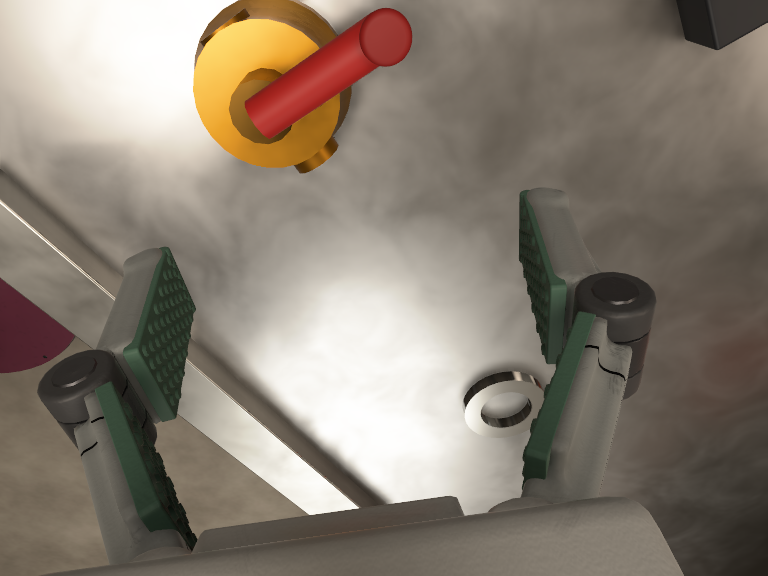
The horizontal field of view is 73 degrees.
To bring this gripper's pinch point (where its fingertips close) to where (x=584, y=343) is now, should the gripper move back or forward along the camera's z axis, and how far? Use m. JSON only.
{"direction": "back", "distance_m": 0.059}

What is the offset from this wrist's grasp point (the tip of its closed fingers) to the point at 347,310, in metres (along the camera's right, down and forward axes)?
(-0.015, 0.024, 0.208)

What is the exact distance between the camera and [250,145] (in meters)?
0.26

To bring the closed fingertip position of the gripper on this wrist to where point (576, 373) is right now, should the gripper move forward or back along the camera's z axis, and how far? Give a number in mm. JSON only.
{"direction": "back", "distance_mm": 65}

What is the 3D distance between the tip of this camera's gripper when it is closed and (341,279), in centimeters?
19.4

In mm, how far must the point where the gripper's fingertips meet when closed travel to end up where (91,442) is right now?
82

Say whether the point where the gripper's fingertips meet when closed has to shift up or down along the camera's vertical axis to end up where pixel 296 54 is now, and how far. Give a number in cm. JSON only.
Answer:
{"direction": "up", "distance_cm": 9.7}

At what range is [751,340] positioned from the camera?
40.8 cm

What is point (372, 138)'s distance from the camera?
297 millimetres

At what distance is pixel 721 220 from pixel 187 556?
0.38 metres

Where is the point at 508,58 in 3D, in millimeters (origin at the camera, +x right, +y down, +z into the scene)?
(66, -123, 277)

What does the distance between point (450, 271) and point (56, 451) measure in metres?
1.81

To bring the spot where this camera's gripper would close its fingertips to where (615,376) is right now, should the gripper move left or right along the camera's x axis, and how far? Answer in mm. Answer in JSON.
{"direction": "right", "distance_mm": 55}

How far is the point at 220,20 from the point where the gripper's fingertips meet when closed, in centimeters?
15.9

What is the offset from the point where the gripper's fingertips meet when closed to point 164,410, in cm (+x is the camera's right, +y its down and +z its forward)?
(-4.4, 3.8, -3.0)

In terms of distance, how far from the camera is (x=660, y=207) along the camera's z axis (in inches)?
13.18

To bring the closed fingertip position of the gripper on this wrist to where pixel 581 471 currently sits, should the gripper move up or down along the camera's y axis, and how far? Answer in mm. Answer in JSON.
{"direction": "down", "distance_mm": 38}

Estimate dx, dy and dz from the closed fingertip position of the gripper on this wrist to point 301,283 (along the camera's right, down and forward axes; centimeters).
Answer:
(-4.5, 0.5, 19.2)

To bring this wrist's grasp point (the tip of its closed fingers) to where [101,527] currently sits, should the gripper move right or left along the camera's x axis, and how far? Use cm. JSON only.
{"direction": "left", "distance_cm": 3.8}

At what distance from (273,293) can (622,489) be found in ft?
1.32
